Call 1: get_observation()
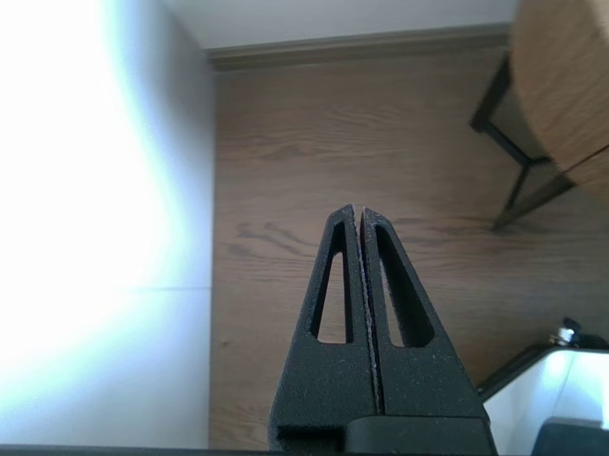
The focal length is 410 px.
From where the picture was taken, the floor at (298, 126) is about 92.2 cm away.
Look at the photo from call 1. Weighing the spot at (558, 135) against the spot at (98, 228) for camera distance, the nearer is the spot at (558, 135).
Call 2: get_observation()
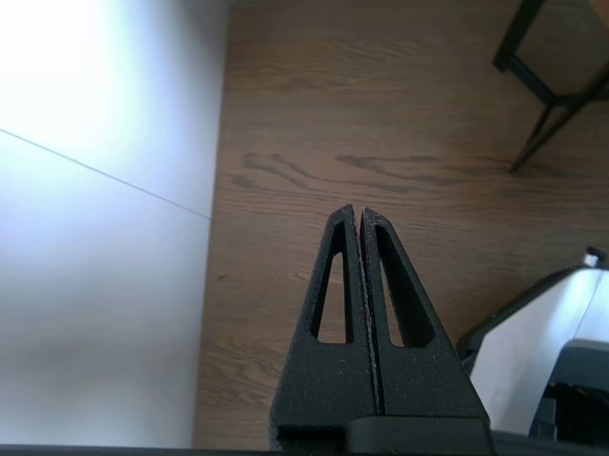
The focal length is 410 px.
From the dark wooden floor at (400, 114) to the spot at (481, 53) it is 20.2 cm.
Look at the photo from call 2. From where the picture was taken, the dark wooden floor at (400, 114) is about 82.1 cm away.
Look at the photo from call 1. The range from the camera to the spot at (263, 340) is 86.8 cm.
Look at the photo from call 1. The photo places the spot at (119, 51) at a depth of 61.5 cm.
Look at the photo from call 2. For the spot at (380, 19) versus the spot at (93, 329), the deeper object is the spot at (380, 19).
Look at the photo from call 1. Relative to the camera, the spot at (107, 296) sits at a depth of 57.0 cm.
